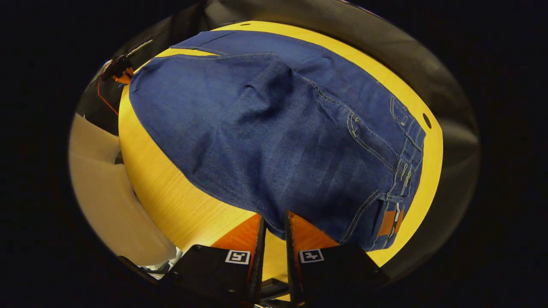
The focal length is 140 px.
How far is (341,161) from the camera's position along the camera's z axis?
0.16 m

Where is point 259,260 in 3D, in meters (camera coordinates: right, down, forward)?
(-0.009, 0.073, 0.062)

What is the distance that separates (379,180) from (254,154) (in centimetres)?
18.3

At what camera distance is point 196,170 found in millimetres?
156

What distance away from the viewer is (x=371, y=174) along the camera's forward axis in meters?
0.16

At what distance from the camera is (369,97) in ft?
0.58

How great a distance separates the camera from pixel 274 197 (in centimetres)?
15.0

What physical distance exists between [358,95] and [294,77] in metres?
0.11

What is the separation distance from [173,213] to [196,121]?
0.531 ft

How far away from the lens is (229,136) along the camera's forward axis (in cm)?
16.0

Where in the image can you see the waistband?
[407,170]

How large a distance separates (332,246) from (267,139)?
0.463ft

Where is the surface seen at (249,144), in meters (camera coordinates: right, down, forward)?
(-0.028, -0.018, 0.161)

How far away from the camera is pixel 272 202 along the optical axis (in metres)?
0.15

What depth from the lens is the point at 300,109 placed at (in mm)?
167
